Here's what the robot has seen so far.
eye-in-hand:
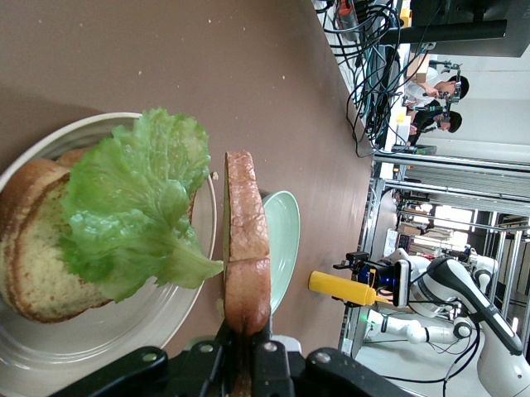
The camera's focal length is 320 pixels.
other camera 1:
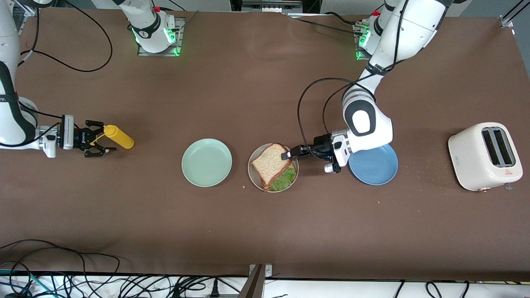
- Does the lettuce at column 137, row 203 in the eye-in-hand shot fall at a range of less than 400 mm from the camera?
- yep
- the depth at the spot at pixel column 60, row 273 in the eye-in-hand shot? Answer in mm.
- 177 mm or so.
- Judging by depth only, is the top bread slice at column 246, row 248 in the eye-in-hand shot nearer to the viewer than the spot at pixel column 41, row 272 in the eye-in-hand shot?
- yep
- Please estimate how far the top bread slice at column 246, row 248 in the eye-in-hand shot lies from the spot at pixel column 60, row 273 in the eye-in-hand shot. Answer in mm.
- Roughly 118 mm.
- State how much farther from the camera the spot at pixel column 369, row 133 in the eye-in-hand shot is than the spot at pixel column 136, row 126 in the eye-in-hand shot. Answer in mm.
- 1016 mm farther.
